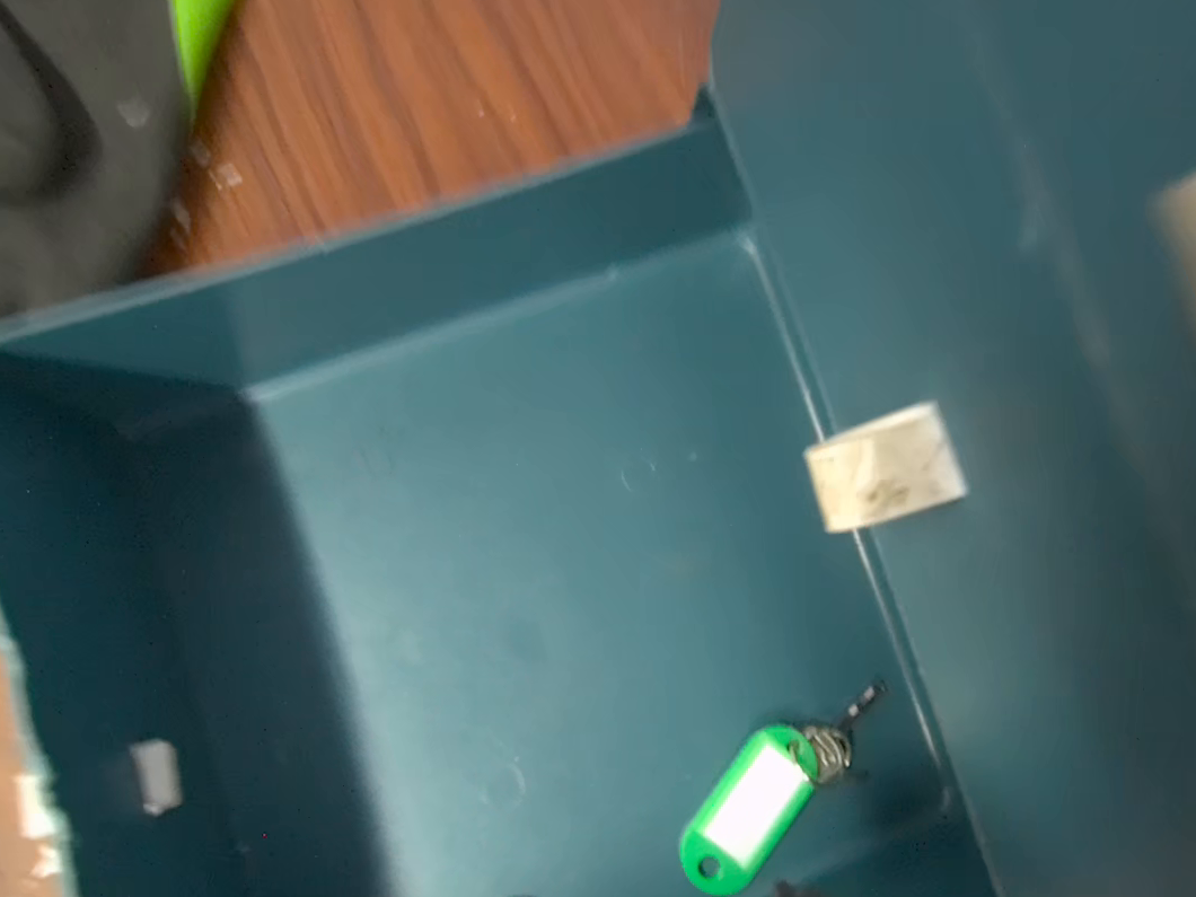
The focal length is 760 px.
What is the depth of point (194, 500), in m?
0.218
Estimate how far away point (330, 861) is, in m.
0.209
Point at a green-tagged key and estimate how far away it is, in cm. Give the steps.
Location: (788, 757)
Endpoints: (742, 745), (806, 800)
Span in the image = √((806 - 742)² + (800 - 745)²) = 84 px
Physical span ≈ 2.3 cm
Distance = focal length × physical span / span in the image = 760 × 2.3 / 84 = 20.8 cm
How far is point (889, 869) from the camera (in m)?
0.216
